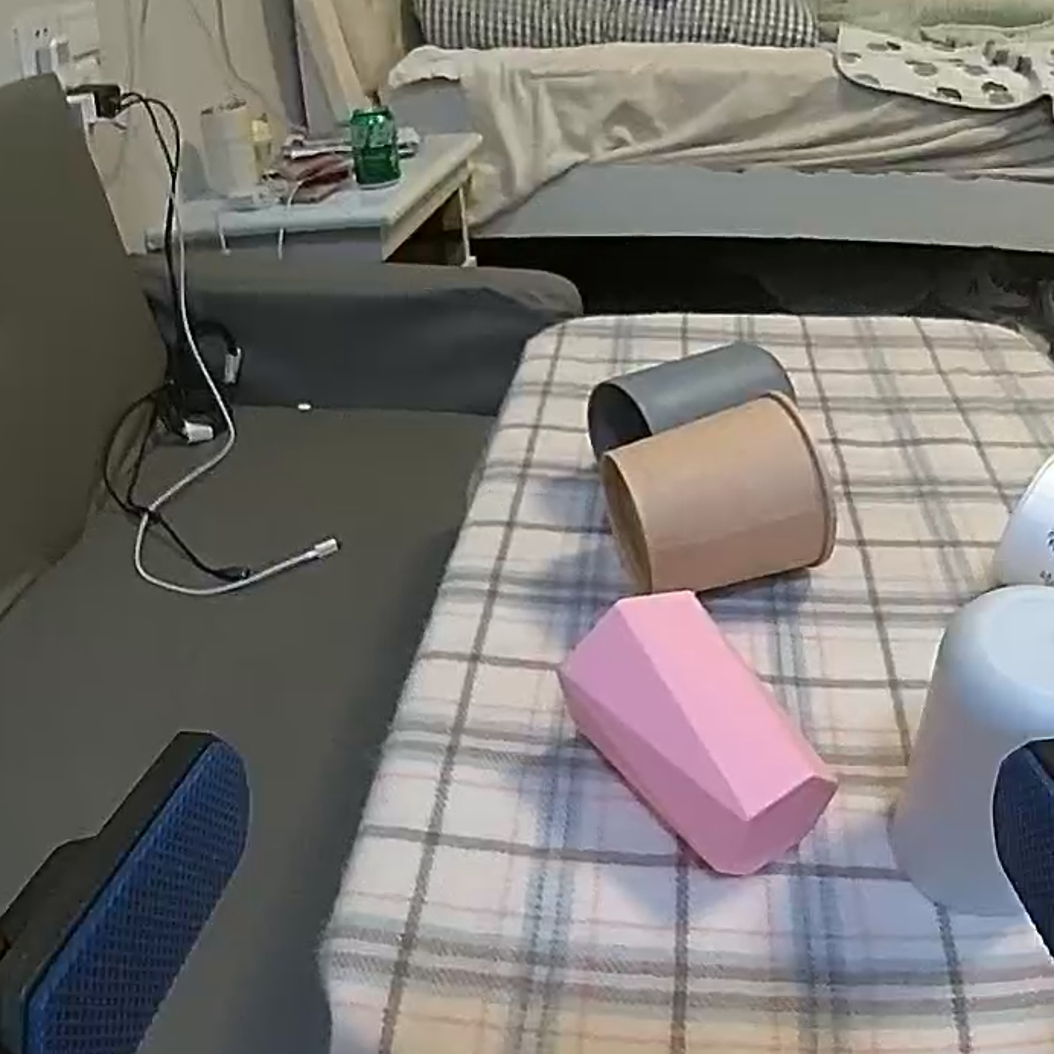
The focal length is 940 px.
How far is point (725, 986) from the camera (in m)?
0.28
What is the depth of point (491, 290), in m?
1.00
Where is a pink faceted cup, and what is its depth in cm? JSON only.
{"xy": [692, 734], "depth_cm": 30.7}
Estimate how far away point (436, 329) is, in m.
1.01
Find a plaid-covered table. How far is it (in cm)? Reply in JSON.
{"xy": [806, 948], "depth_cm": 28.7}
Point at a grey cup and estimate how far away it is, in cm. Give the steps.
Pixel: (684, 392)
Endpoints: (589, 423), (779, 362)
Apparent size = √((779 − 589)² + (423 − 362)²) = 200 px
Actual size ≈ 11.2 cm
Distance = focal length × actual size / apparent size = 940 × 11.2 / 200 = 52.6 cm
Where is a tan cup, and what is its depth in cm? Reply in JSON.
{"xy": [722, 494], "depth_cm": 41.1}
